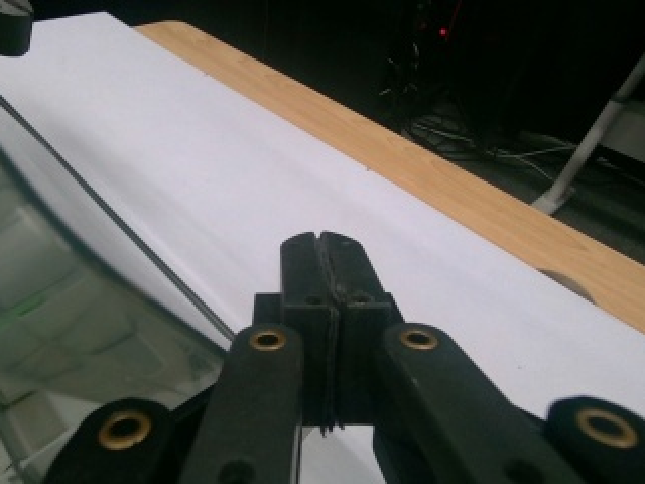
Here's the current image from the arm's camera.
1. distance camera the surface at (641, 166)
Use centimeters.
167.6 centimeters
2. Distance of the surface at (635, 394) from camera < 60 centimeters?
yes
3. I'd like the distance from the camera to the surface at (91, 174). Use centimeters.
28.2 centimeters
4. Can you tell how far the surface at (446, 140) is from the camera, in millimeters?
1801 millimeters
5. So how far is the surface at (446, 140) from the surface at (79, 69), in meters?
1.605 meters
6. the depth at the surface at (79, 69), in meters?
0.385 meters
